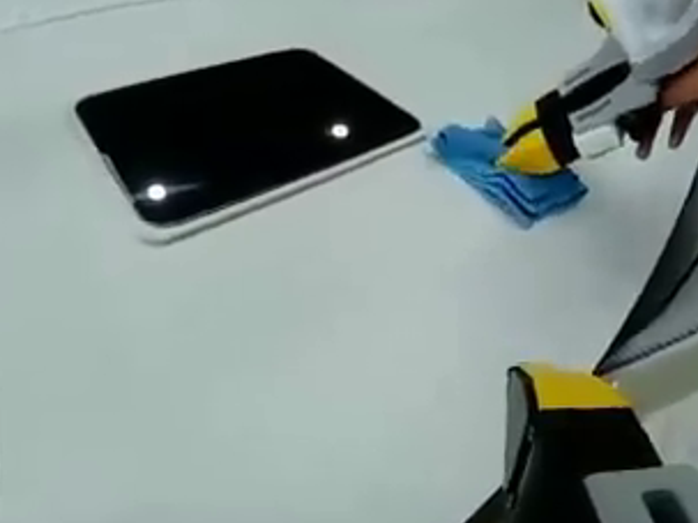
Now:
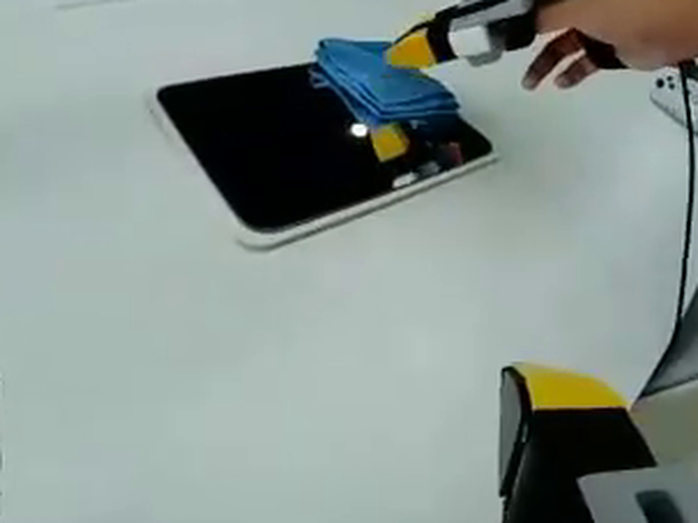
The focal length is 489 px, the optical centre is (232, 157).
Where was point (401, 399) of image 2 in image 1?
[317, 379]
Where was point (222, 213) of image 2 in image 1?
[140, 208]
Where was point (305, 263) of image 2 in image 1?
[219, 250]
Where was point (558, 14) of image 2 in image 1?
moved
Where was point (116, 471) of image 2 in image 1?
[31, 453]
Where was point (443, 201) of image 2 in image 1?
[371, 180]
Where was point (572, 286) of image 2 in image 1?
[516, 255]
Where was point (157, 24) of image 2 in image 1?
[95, 38]
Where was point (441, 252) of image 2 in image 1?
[365, 230]
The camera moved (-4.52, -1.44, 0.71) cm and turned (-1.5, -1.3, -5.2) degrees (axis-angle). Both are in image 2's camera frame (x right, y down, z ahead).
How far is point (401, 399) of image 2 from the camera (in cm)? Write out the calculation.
Match in image 1: (317, 379)
Lens distortion: too large to triangulate
Depth by eye ≈ 20.0 cm
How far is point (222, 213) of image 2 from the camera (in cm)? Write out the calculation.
Match in image 1: (140, 208)
Lens distortion: small
Without the rotation = (140, 208) rotated by (1.5, 1.3, 5.2) degrees = (148, 187)
Disparity in x = 148 - 222 = -74 px
Pixels from centre = 148 - 232 = -84 px
Depth = (focal length × move right - pixels from centre × move ahead) / disparity = (489 × (-4.52) - (-84) × 0.71) / (-74) = (-2210.28 - (-59.64)) / (-74) = -2150.64 / (-74) = 29.1 cm
